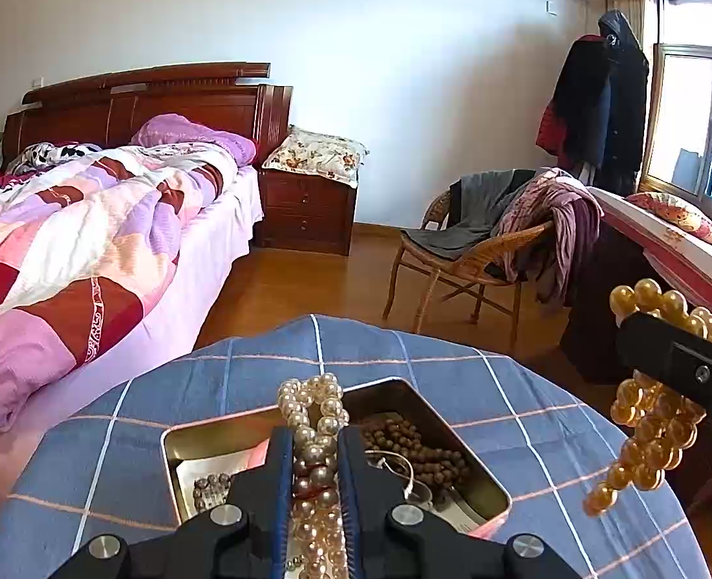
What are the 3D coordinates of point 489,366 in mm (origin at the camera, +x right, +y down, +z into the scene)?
(148, 81, 417)

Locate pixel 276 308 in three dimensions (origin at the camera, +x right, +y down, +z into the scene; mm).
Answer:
(-336, 81, 1664)

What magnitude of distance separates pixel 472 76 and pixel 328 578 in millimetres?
2678

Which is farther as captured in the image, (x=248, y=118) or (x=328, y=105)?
(x=328, y=105)

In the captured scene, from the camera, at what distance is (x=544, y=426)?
344 millimetres

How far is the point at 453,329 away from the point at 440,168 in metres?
1.241

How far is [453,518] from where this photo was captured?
24.6cm

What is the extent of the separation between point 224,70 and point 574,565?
2.491 meters

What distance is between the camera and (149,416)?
28.1cm

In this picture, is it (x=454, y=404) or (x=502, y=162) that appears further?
(x=502, y=162)

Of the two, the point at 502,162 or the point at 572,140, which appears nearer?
the point at 572,140

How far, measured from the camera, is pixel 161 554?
6.0 centimetres

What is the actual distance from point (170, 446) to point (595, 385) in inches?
67.91

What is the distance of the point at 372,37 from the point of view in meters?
2.076

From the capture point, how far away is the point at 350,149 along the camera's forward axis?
84.79 inches

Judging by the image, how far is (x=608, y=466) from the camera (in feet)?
0.974

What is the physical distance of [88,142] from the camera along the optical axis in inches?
76.60
